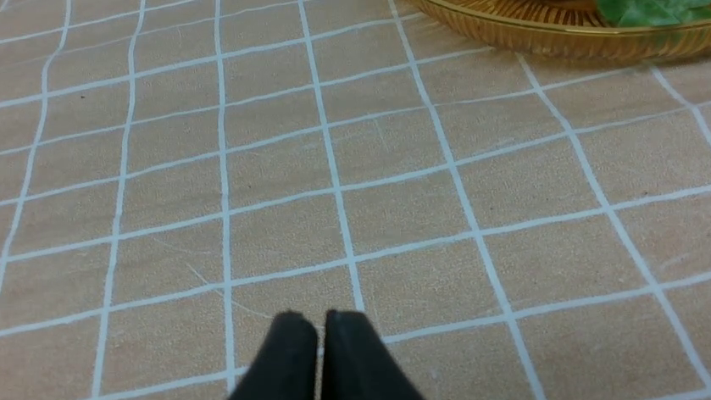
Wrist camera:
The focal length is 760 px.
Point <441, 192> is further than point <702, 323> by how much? 5.7 cm.
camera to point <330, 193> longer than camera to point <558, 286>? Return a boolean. True
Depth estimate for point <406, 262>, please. 28.5 cm.
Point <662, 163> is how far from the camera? 30.1 cm.
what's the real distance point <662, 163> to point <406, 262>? 10.5 cm.
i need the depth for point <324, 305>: 27.6 cm.
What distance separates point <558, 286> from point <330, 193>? 9.8 cm.
